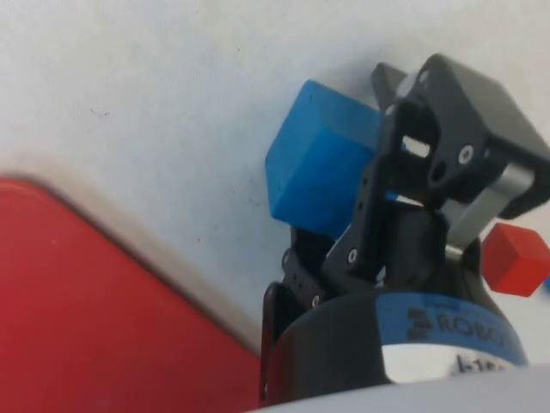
Q1. Give a pixel on any block, and its distance along the optical axis in cm.
A1. column 318, row 163, 21 cm

Q2. Less than 46 cm from the camera: is that where the spot at pixel column 191, row 73 is?
A2. Yes.

Q3. Measure how far the tray at column 87, row 310 and the spot at pixel column 114, row 176 are from each other. I need it in cm. Roughly is fine. Use a full sentence.
A3. The straight-line distance between the tray at column 87, row 310 and the spot at pixel column 114, row 176 is 10 cm.

